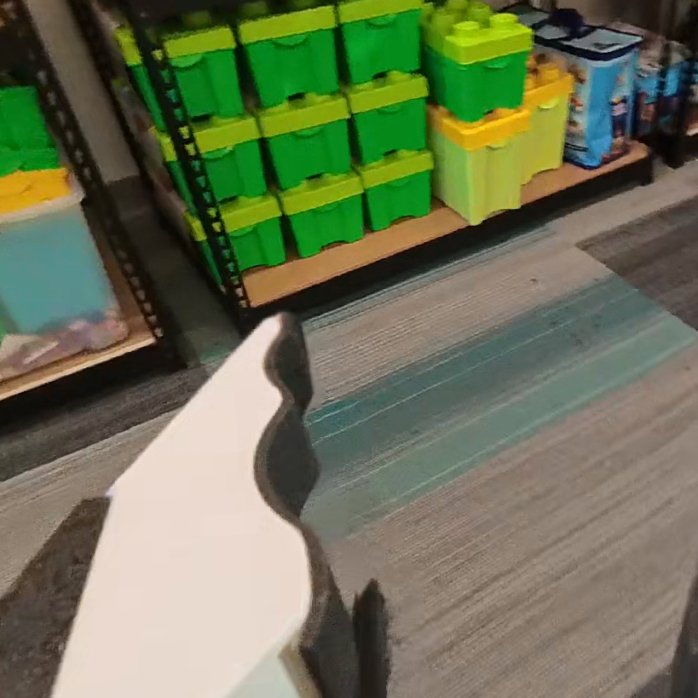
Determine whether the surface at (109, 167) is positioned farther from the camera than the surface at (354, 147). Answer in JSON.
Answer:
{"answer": true}
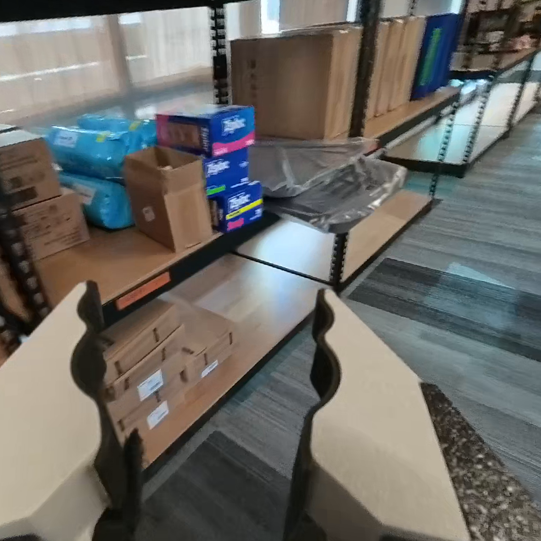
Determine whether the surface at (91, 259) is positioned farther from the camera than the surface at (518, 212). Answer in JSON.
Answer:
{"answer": false}
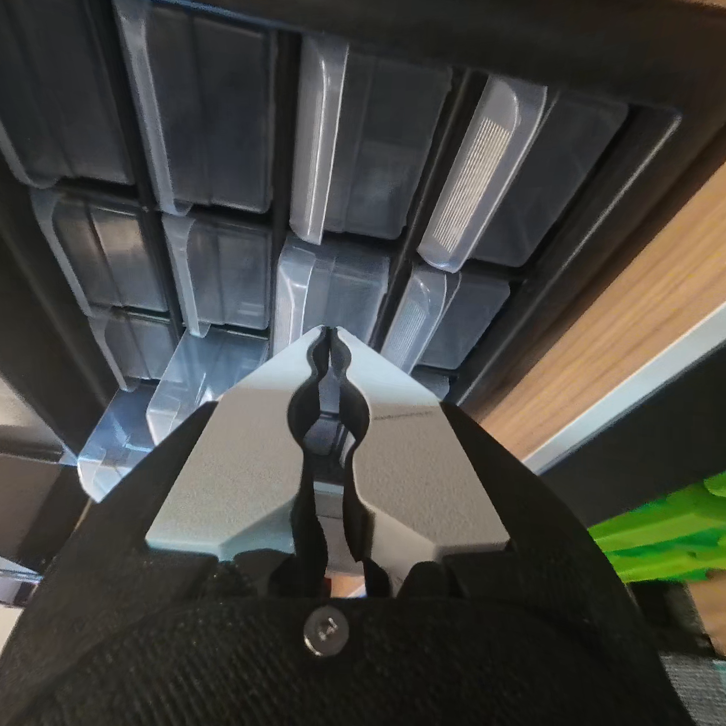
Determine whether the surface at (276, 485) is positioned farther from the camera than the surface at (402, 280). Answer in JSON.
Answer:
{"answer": false}
